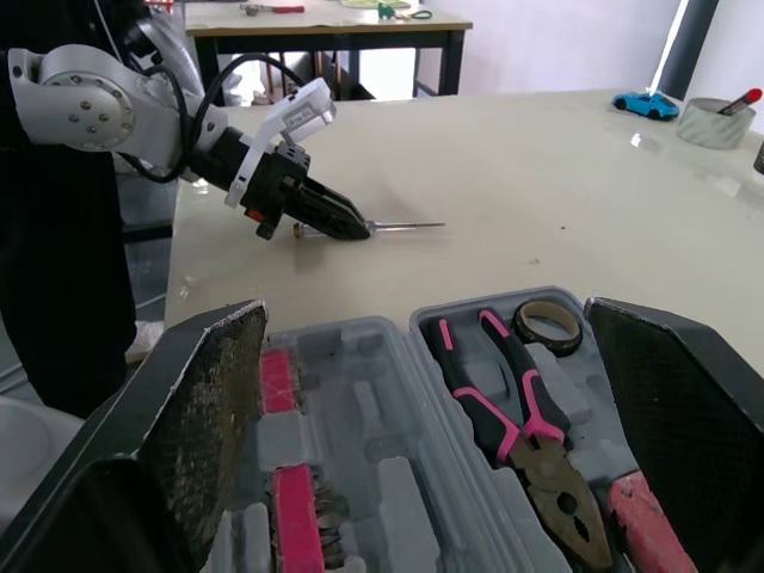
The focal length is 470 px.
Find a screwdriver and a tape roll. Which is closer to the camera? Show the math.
Screwdriver: at (303, 232), depth ≈ 41.1 cm
Tape roll: at (537, 309), depth ≈ 31.0 cm
Comparison: 31.0 < 41.1
Closer to the camera: tape roll
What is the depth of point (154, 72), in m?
0.34
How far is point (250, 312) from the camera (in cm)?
9.4
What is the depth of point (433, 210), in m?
0.45
